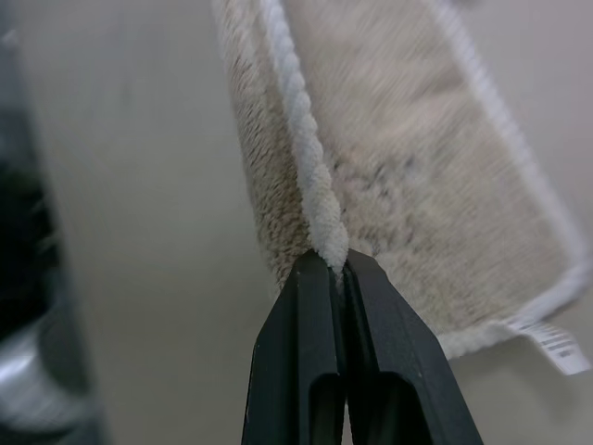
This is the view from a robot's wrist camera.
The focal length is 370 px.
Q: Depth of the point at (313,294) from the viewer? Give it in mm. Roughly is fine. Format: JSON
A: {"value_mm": 71}
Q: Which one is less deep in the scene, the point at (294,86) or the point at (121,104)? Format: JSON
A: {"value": "point at (294,86)"}
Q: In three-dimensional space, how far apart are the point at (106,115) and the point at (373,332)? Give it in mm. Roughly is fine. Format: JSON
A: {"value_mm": 222}
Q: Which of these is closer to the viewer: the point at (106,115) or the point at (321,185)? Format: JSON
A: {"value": "point at (321,185)"}
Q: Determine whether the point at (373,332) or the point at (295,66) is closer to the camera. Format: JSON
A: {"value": "point at (373,332)"}
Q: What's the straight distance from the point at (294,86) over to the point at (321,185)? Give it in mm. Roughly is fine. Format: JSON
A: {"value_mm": 33}
